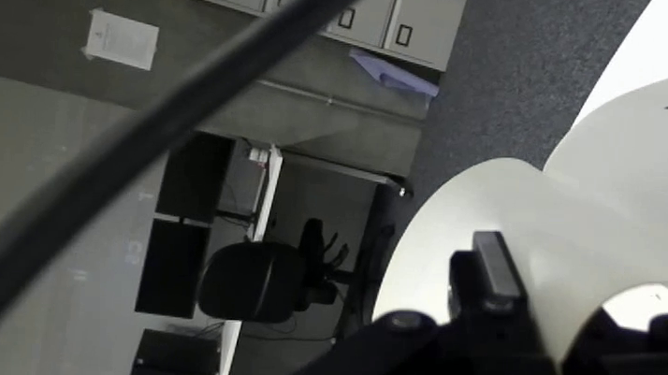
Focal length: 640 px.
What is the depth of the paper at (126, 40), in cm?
288.9
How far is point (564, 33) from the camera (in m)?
2.198
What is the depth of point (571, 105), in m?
2.054
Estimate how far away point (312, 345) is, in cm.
407.1
